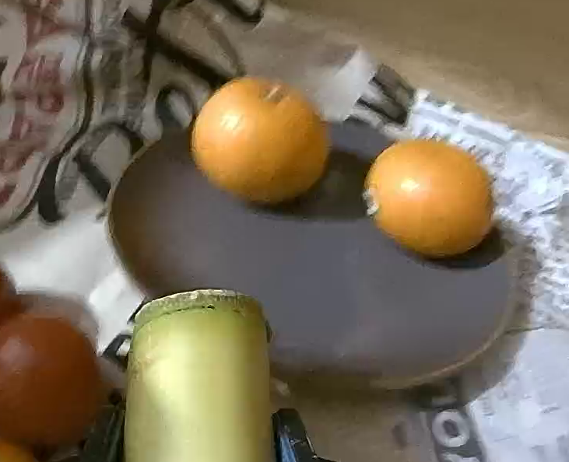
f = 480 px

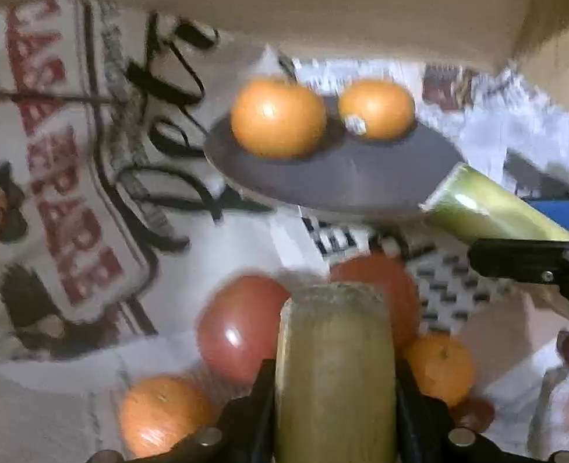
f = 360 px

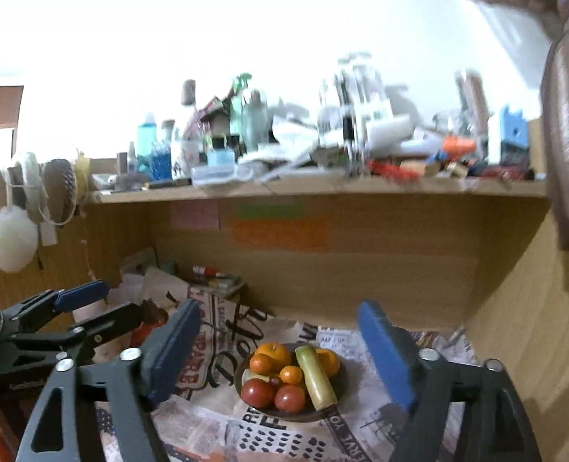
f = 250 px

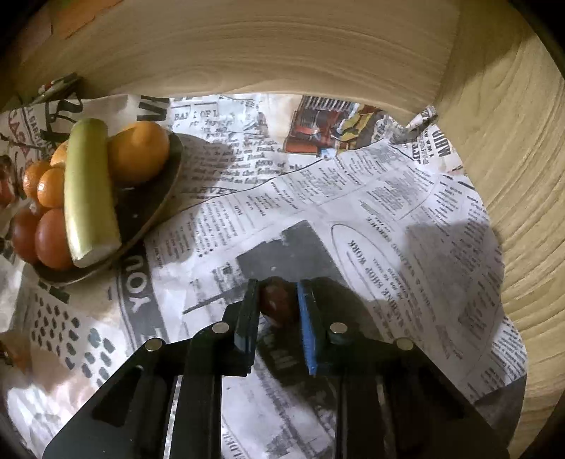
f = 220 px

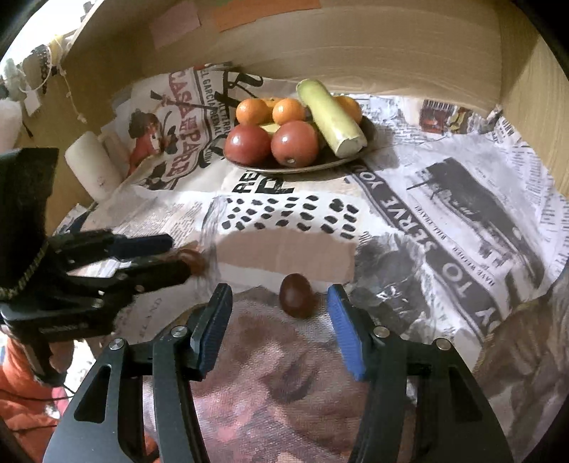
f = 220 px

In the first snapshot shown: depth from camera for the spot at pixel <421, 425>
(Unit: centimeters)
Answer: 16.7 centimeters
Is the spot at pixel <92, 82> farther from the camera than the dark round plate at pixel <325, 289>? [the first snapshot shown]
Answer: yes
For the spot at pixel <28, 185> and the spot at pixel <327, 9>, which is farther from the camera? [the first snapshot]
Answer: the spot at pixel <327, 9>
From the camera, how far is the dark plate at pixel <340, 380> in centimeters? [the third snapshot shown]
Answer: 36.1 centimeters
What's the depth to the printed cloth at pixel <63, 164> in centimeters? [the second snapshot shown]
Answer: 21.4 centimeters
